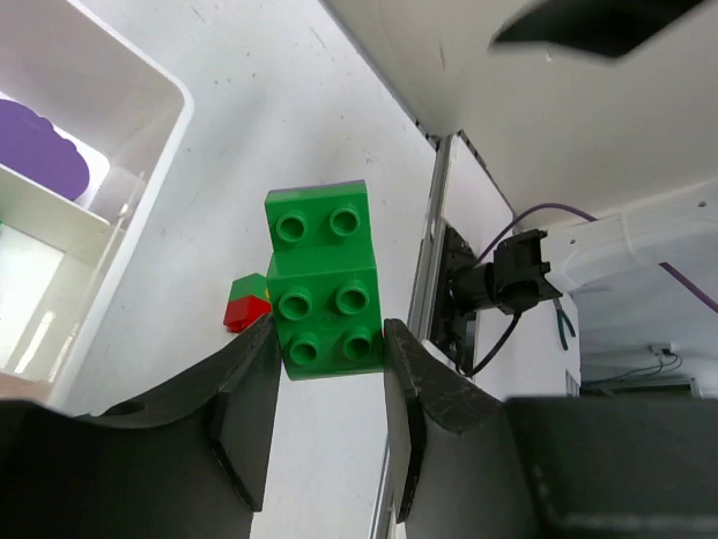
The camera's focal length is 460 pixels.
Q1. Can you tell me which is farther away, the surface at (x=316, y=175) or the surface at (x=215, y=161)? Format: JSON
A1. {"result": "surface at (x=316, y=175)"}

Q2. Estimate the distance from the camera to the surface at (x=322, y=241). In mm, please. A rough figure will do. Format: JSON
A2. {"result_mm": 142}

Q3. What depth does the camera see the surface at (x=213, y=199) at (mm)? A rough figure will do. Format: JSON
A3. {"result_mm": 377}

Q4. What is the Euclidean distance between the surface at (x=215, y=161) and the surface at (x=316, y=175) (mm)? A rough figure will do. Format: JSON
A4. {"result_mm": 125}

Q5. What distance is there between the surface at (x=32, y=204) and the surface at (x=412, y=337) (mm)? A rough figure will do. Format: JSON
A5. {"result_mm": 218}

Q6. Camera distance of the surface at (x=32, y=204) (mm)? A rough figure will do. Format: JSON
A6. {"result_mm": 229}

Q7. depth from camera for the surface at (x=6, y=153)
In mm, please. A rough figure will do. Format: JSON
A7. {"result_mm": 236}

